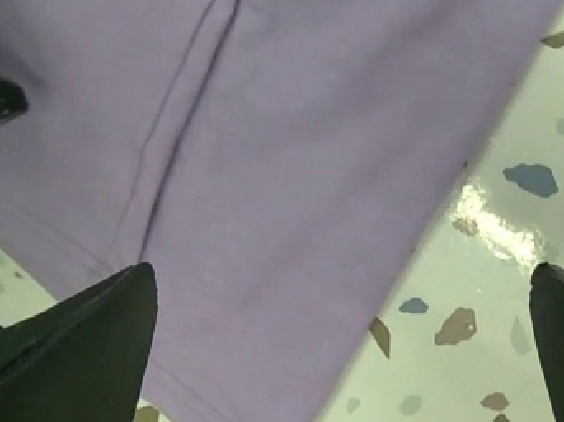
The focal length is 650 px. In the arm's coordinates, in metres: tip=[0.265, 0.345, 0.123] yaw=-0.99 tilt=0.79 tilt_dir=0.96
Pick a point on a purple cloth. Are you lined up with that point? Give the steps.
Purple cloth: at (266, 10)
Going straight down, the gripper lands at: (443, 209)
Error right in the image ≈ -0.071 m
Error up in the image ≈ 0.075 m
Image right, in the arm's axes = (cos(yaw), sin(yaw)) = (cos(-0.99), sin(-0.99)) = (0.549, -0.836)
Image up, in the arm's axes = (-sin(yaw), cos(yaw)) = (0.836, 0.549)
Move = error right × image right + error up × image up = -0.071 × (0.549, -0.836) + 0.075 × (0.836, 0.549) = (0.024, 0.101) m
Goal = tip + move = (0.265, 0.345) + (0.024, 0.101) = (0.289, 0.446) m
Distance to move = √(0.024² + 0.101²) = 0.104 m
Lined up (within 0.02 m)? 0.104 ≥ 0.02, so no
